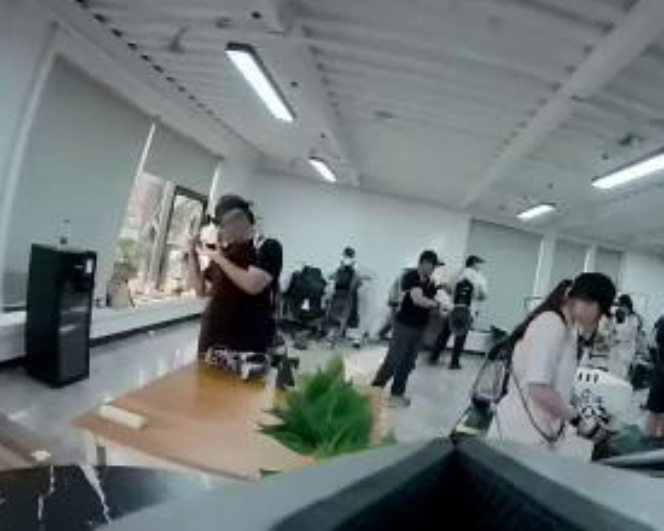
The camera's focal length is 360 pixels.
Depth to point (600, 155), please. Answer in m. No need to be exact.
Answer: 2.84 metres
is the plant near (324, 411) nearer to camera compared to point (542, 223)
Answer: Yes
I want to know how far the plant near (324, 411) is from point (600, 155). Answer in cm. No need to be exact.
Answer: 375 centimetres
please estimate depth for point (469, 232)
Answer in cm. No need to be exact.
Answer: 476 centimetres
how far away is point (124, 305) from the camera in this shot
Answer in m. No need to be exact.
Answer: 4.23 metres
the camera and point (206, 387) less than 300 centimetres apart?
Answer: Yes
